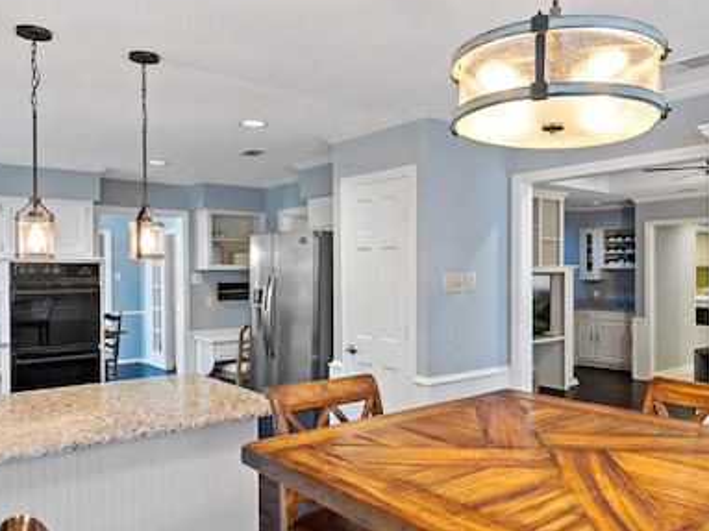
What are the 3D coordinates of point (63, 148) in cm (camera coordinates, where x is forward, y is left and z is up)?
(511, 232, 93)

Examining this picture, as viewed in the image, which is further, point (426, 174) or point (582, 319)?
point (582, 319)

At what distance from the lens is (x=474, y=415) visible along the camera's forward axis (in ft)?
6.88

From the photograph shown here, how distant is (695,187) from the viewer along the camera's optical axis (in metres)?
6.59

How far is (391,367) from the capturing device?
4016 mm

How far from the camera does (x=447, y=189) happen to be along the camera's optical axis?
3864 millimetres

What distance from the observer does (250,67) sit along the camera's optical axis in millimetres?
3077

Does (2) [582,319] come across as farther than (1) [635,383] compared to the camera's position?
Yes

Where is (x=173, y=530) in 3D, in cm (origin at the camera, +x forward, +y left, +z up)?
(249, 72, -106)

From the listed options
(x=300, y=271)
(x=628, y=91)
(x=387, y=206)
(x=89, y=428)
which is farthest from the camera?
(x=300, y=271)

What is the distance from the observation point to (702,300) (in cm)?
864

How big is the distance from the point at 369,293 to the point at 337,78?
5.05 feet

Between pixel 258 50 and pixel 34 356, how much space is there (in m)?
3.51

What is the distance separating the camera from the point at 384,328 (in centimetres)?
409

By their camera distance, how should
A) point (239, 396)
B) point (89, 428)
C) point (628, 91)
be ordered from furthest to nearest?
point (239, 396) > point (89, 428) > point (628, 91)

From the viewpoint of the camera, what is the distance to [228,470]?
263 cm

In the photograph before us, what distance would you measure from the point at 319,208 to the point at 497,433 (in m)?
4.11

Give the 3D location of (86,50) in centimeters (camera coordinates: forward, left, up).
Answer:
(287, 120, 96)

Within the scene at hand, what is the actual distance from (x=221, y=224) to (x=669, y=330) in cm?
576

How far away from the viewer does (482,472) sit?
151 cm

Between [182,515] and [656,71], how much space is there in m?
2.29

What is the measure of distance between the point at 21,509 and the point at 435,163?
2.75 metres
